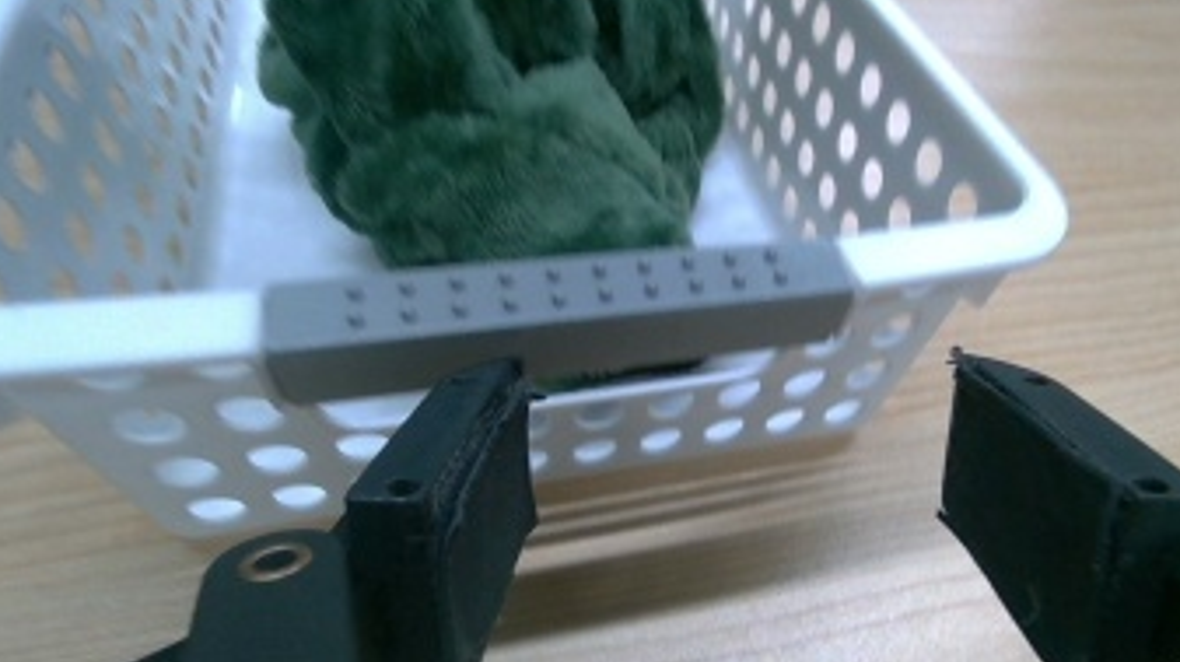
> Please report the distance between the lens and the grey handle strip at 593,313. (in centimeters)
~10.2cm
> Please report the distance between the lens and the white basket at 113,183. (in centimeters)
~15.2cm
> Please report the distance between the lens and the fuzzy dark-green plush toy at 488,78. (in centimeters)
~14.7cm
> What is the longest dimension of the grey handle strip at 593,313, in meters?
~0.079m
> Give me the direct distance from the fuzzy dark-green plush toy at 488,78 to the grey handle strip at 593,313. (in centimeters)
~7.1cm
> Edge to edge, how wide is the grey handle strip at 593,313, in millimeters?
~16mm
